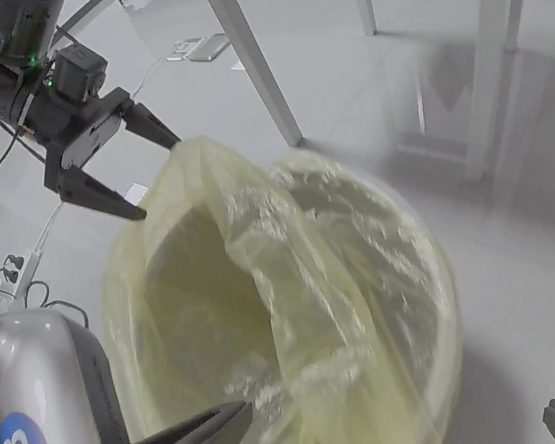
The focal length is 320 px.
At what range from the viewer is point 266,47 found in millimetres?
852

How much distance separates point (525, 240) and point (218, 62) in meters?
0.906

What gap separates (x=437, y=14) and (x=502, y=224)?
615 millimetres

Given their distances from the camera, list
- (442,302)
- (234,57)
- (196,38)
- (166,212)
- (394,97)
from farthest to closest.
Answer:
(196,38) → (234,57) → (394,97) → (166,212) → (442,302)

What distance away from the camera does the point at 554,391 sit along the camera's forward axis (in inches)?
9.29

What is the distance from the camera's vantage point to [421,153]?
18.59 inches

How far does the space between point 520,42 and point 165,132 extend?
0.702m

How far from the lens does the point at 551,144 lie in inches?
14.67

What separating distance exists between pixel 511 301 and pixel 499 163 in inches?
8.64

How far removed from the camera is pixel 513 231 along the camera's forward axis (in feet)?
1.133

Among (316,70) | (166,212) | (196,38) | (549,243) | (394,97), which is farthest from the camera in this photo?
(196,38)

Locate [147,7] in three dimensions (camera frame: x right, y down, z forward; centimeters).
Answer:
(-83.8, -122.0, 173.9)

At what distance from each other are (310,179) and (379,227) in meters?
0.064

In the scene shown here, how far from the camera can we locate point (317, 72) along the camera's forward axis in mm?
696

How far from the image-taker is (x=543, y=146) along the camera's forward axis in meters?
0.378

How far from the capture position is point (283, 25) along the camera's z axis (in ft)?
2.921

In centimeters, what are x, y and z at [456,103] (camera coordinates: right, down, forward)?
(30.3, -22.1, 49.1)

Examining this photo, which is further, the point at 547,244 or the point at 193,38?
the point at 193,38

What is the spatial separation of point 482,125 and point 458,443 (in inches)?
15.09

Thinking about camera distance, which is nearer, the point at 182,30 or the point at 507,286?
the point at 507,286

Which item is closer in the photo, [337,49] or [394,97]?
[394,97]

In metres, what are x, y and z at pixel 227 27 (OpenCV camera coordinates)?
(-0.085, -0.267, 0.430)

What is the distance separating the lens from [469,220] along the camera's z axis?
38.3 cm
